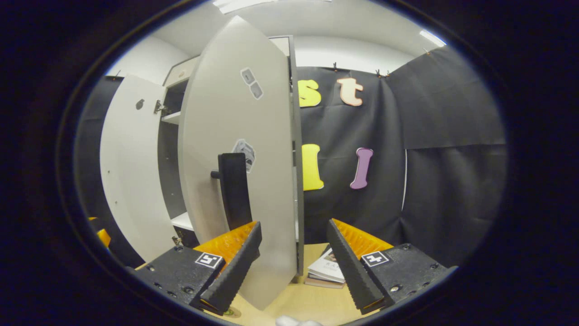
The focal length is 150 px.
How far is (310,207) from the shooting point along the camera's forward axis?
87.9cm

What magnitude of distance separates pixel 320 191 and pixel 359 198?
0.282 metres

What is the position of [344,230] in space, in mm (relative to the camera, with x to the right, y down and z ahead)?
(50, 67, 115)

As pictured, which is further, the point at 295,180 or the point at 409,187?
the point at 409,187

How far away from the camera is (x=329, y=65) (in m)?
0.834

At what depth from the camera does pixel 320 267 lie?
422mm

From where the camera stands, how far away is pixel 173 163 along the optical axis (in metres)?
0.444

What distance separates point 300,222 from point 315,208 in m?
0.569

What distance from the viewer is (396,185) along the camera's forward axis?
2.657 ft

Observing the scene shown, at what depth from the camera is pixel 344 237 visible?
10.1cm

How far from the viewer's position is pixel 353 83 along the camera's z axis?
822 millimetres

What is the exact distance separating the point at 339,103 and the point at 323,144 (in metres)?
0.346

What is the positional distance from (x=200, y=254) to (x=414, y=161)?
110.3cm

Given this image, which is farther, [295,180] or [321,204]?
[321,204]

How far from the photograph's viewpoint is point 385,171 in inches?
32.44

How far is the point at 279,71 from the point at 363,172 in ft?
2.681

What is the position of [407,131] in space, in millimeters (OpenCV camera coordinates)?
(820, -271, 732)

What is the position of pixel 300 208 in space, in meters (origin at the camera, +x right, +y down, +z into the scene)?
(0.026, 0.115, 0.341)

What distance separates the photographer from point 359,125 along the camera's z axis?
0.835 metres

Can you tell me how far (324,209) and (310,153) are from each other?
0.415 metres
